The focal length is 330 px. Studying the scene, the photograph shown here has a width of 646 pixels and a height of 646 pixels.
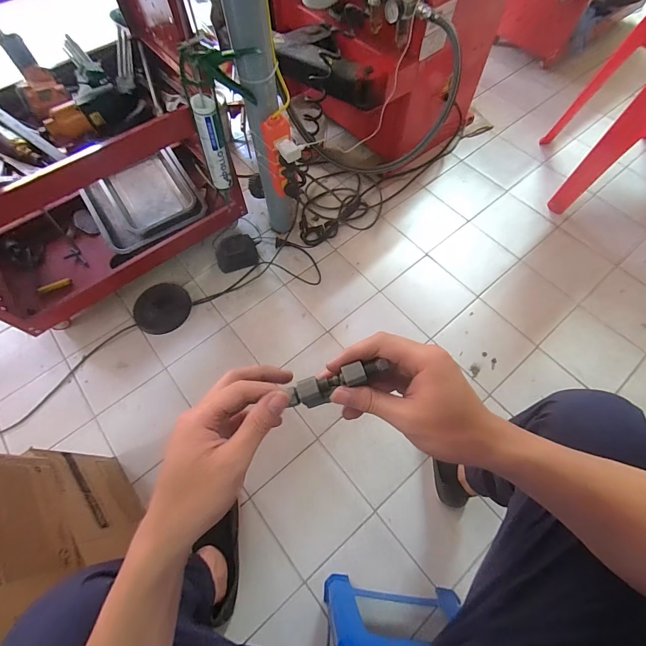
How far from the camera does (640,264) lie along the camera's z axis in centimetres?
95.5

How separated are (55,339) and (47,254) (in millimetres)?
242

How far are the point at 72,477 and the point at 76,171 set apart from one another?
2.598 ft

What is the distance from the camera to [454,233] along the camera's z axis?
3.410 feet

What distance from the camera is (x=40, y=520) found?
1.572 feet

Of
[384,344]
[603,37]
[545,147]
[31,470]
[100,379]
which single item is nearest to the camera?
[384,344]

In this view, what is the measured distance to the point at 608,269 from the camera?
3.098 ft

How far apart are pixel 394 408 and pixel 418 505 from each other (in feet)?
2.01

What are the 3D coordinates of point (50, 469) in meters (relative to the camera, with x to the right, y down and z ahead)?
(-0.451, 0.242, 0.549)

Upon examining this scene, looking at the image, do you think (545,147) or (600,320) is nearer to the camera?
(600,320)

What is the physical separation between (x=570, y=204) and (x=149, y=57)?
121.3 cm

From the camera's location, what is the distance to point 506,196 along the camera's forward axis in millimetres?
1080

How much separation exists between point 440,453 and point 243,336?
2.431ft

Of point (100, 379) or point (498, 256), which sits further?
point (498, 256)

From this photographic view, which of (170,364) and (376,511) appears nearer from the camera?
(376,511)

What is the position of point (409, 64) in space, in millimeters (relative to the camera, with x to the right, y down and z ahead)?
(220, -658, 843)

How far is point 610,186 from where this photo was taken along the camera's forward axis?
108.0 cm

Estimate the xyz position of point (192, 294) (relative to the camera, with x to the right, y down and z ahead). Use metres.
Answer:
(-0.378, -0.083, 0.959)

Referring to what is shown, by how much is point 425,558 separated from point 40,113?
1.24 m

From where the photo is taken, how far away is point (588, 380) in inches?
32.59

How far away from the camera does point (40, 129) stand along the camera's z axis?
697 millimetres

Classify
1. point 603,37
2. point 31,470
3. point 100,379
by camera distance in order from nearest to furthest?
point 31,470
point 100,379
point 603,37

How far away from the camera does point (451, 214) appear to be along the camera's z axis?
1067 millimetres
